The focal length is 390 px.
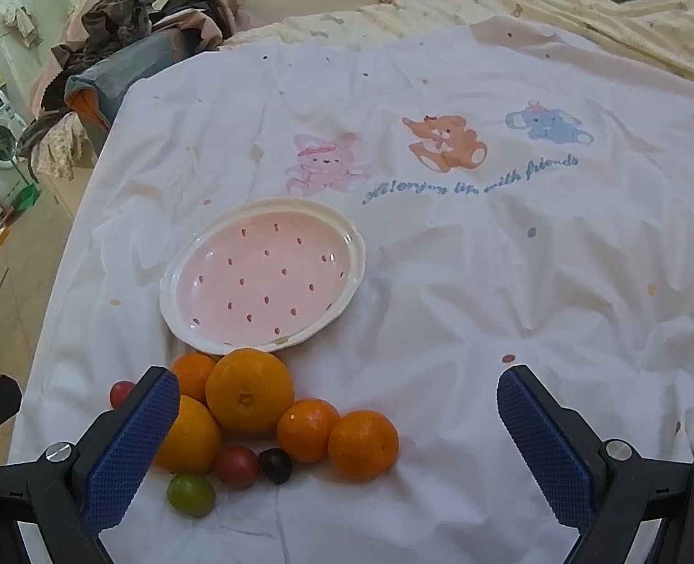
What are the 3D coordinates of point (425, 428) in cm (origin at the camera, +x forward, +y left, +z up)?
(22.8, -5.0, -9.2)

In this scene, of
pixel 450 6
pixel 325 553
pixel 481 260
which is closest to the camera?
pixel 325 553

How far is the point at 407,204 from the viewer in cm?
38.6

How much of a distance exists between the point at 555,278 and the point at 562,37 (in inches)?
26.74

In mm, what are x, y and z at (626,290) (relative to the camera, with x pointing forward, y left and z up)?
(265, -237, -11)

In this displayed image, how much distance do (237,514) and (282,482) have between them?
0.037m

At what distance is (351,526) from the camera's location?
19.1 cm

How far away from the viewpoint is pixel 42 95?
617mm

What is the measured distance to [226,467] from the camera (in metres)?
0.224

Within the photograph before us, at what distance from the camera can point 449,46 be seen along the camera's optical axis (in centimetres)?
72.2

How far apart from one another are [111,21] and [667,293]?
1.153 m

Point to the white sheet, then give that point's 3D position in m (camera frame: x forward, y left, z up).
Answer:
(479,282), at (0.312, -0.111, -0.001)

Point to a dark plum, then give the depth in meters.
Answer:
(276, 465), 0.226 meters

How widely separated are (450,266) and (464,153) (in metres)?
0.197

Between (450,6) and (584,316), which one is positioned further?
(450,6)

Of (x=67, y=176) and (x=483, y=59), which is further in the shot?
(x=67, y=176)

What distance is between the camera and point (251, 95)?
0.647m

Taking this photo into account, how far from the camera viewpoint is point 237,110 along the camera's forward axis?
0.617 meters

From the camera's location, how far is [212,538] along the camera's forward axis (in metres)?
0.194
